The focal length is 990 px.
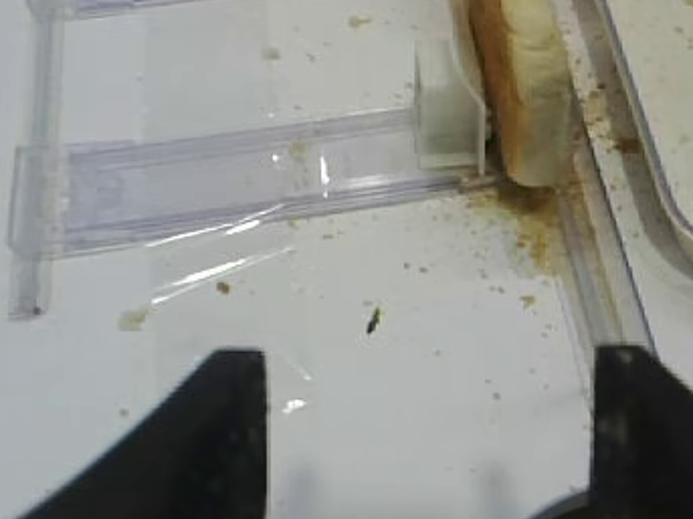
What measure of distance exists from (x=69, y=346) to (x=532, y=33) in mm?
170

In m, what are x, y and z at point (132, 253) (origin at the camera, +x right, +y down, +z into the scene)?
(-0.070, -0.002, 0.332)

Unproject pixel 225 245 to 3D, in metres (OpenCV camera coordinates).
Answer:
(-0.040, -0.005, 0.332)

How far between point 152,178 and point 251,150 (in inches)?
1.37

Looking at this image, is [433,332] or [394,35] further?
[394,35]

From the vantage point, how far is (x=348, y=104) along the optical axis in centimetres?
35.6

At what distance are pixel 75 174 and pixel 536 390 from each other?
0.17 meters

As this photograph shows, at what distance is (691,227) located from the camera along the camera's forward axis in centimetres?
30.1

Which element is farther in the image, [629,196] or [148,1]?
[148,1]

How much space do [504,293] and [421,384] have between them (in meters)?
0.04

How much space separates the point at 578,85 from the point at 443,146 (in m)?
0.06

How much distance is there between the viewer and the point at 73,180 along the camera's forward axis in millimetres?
347

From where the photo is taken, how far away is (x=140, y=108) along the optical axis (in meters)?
0.36

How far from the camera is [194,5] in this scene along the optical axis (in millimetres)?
380

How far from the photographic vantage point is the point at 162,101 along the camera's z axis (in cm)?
36.0

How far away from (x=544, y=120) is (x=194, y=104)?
0.454 feet

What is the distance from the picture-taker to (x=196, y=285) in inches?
12.79

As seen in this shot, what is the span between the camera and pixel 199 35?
37.4cm

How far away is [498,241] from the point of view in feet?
1.06

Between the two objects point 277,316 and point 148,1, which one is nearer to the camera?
point 277,316

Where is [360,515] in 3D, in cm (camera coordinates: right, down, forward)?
(0.4, 7.2, 28.7)
